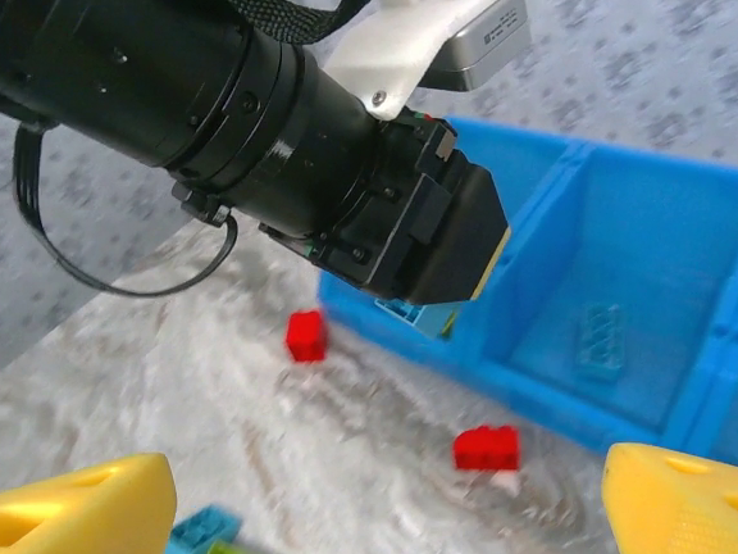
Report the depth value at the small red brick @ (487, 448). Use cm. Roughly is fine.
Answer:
The camera is 35 centimetres from the small red brick @ (487, 448).
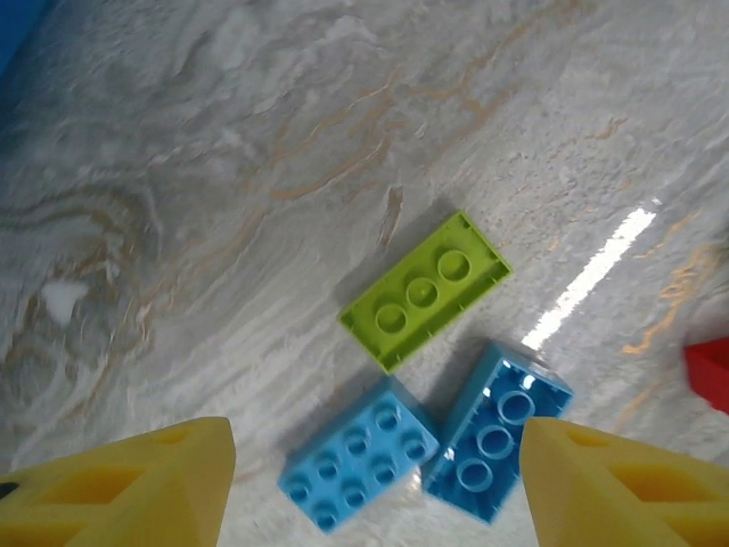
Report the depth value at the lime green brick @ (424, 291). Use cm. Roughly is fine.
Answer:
The camera is 18 centimetres from the lime green brick @ (424, 291).
